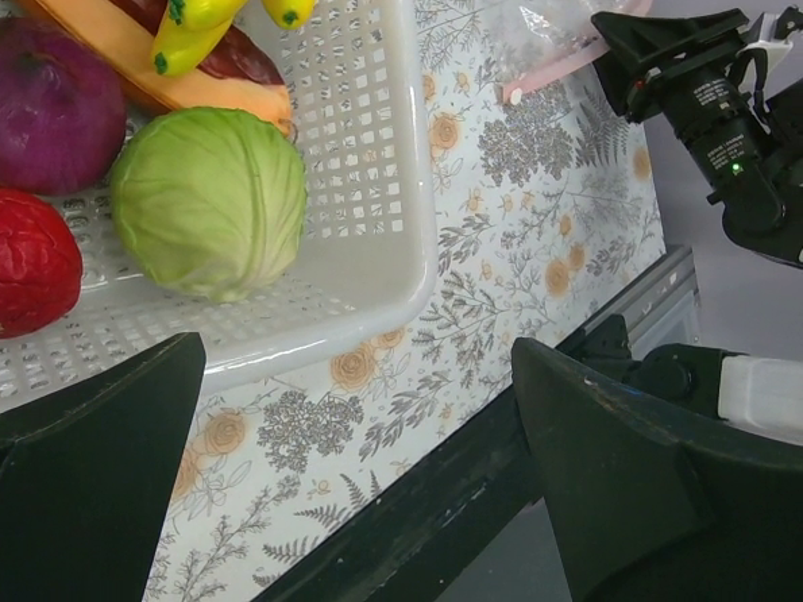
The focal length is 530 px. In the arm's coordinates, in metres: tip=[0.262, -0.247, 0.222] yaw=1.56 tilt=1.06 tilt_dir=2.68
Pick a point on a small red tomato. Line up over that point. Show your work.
Small red tomato: pixel (10, 254)
Going straight down, the gripper lands at: (184, 324)
Offset right in the picture ≈ -0.075 m
Offset up in the picture ≈ 0.030 m
Picture right, in the arm's axes = (cos(yaw), sin(yaw)) = (cos(1.56), sin(1.56)) = (0.011, 1.000)
Picture up, in the arm's axes = (-sin(yaw), cos(yaw)) = (-1.000, 0.011)
Move = offset right × picture right + offset up × picture up = -0.075 × (0.011, 1.000) + 0.030 × (-1.000, 0.011) = (-0.031, -0.075) m
Goal = tip + move = (0.262, -0.247) + (-0.031, -0.075) = (0.231, -0.322) m
Distance to move = √((-0.031)² + (-0.075)²) = 0.081 m
Lined up already (within 0.02 m)? 0.081 ≥ 0.02, so no
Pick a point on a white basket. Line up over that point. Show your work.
White basket: pixel (361, 278)
Going straight down, the gripper lands at: (184, 324)
Offset right in the picture ≈ 0.096 m
Offset up in the picture ≈ 0.025 m
Picture right, in the arm's axes = (cos(yaw), sin(yaw)) = (cos(1.56), sin(1.56)) = (0.011, 1.000)
Picture up, in the arm's axes = (-sin(yaw), cos(yaw)) = (-1.000, 0.011)
Move = offset right × picture right + offset up × picture up = 0.096 × (0.011, 1.000) + 0.025 × (-1.000, 0.011) = (-0.024, 0.096) m
Goal = tip + move = (0.262, -0.247) + (-0.024, 0.096) = (0.238, -0.151) m
Distance to move = √((-0.024)² + 0.096²) = 0.099 m
Lined up already (within 0.02 m)? 0.099 ≥ 0.02, so no
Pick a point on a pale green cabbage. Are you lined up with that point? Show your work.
Pale green cabbage: pixel (207, 184)
Going straight down, the gripper lands at: (184, 324)
Offset right in the picture ≈ -0.003 m
Offset up in the picture ≈ 0.064 m
Picture right, in the arm's axes = (cos(yaw), sin(yaw)) = (cos(1.56), sin(1.56)) = (0.011, 1.000)
Picture up, in the arm's axes = (-sin(yaw), cos(yaw)) = (-1.000, 0.011)
Move = offset right × picture right + offset up × picture up = -0.003 × (0.011, 1.000) + 0.064 × (-1.000, 0.011) = (-0.064, -0.002) m
Goal = tip + move = (0.262, -0.247) + (-0.064, -0.002) = (0.198, -0.249) m
Distance to move = √((-0.064)² + (-0.002)²) = 0.064 m
Lined up (within 0.02 m)? 0.064 ≥ 0.02, so no
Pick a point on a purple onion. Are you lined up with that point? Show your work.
Purple onion: pixel (30, 101)
Going straight down, the gripper lands at: (184, 324)
Offset right in the picture ≈ -0.069 m
Offset up in the picture ≈ 0.093 m
Picture right, in the arm's axes = (cos(yaw), sin(yaw)) = (cos(1.56), sin(1.56)) = (0.011, 1.000)
Picture up, in the arm's axes = (-sin(yaw), cos(yaw)) = (-1.000, 0.011)
Move = offset right × picture right + offset up × picture up = -0.069 × (0.011, 1.000) + 0.093 × (-1.000, 0.011) = (-0.094, -0.068) m
Goal = tip + move = (0.262, -0.247) + (-0.094, -0.068) = (0.168, -0.315) m
Distance to move = √((-0.094)² + (-0.068)²) = 0.116 m
Lined up (within 0.02 m)? 0.116 ≥ 0.02, so no
